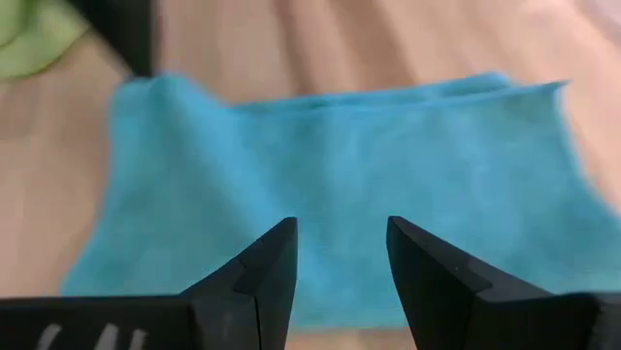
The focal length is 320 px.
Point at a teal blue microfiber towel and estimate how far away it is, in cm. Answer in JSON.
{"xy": [444, 155], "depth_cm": 20.2}
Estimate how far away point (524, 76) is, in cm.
22.5
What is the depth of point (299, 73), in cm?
23.1
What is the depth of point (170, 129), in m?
0.215
